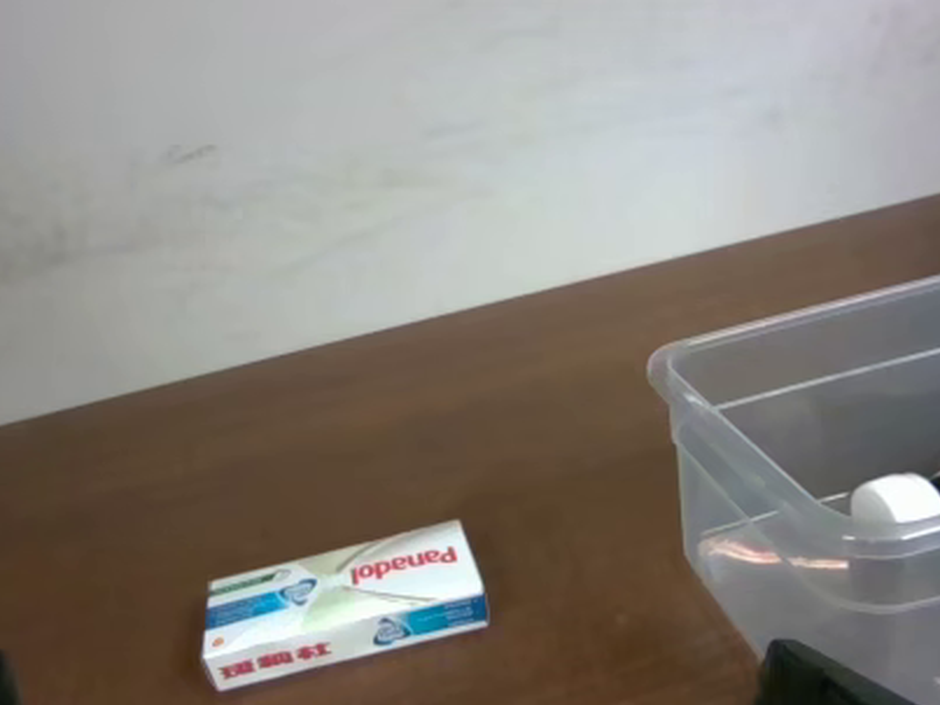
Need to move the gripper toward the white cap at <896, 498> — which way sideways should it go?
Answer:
right
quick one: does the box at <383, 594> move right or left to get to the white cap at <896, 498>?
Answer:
right
